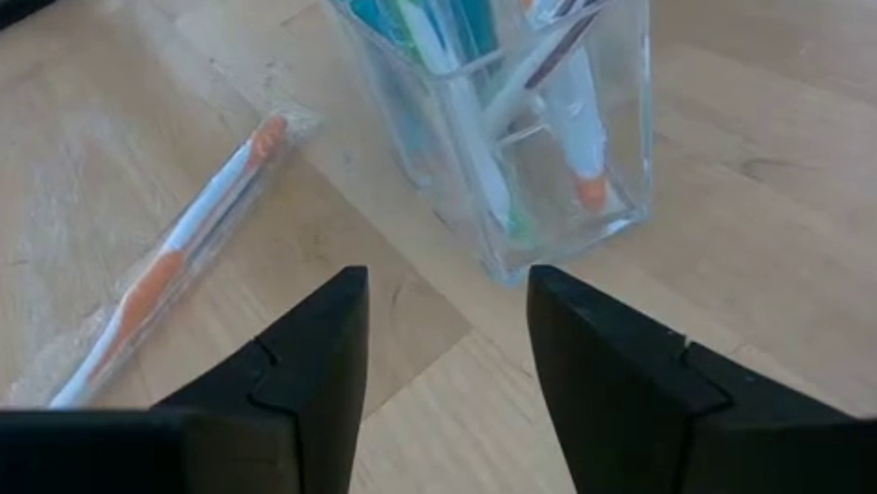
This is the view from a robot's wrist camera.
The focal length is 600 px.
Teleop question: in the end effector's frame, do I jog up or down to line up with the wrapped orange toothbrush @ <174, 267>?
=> For pointing at the wrapped orange toothbrush @ <174, 267>, the required vertical shift in the end effector's frame is down.
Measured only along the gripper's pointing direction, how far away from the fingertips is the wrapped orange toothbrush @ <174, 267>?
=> The wrapped orange toothbrush @ <174, 267> is 4.2 inches ahead.
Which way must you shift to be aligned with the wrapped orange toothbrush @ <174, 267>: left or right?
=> Should be left.
